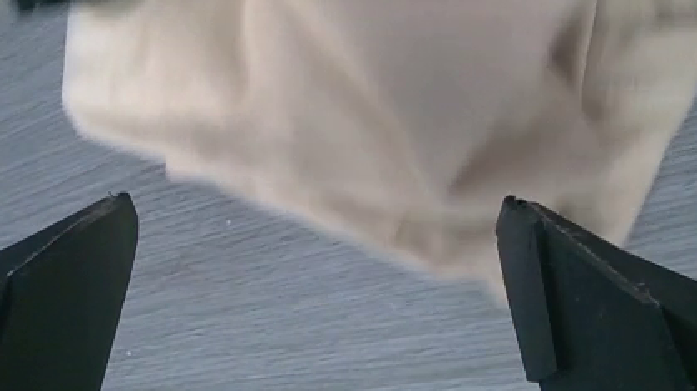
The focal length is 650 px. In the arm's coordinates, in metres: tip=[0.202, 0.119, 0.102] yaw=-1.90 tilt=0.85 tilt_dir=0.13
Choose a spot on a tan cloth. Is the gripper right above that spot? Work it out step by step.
Tan cloth: at (486, 9)
Where the gripper would land: (427, 167)
Gap right in the picture ≈ 0.018 m
Gap up in the picture ≈ 0.053 m
Picture right, in the arm's axes = (cos(yaw), sin(yaw)) = (cos(-1.90), sin(-1.90)) = (-0.323, -0.946)
Picture up, in the arm's axes = (-sin(yaw), cos(yaw)) = (0.946, -0.323)
Move = gap right × picture right + gap up × picture up = 0.018 × (-0.323, -0.946) + 0.053 × (0.946, -0.323) = (0.044, -0.034) m
Goal = tip + move = (0.202, 0.119) + (0.044, -0.034) = (0.246, 0.085) m
Length of the move = √(0.044² + (-0.034)²) = 0.056 m
Lined up (within 0.02 m)? 0.056 ≥ 0.02, so no
